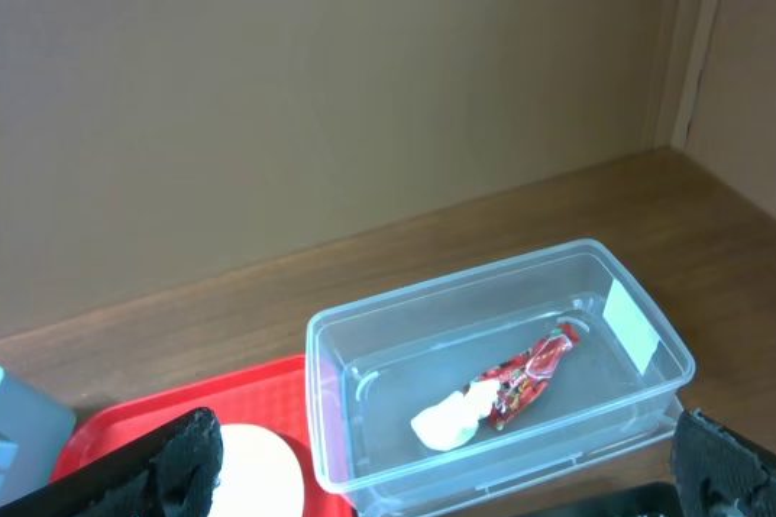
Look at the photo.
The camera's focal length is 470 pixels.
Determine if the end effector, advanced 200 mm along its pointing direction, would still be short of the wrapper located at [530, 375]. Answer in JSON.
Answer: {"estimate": true}
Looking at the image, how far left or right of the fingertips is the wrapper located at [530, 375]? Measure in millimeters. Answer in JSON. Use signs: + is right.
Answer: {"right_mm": 84}
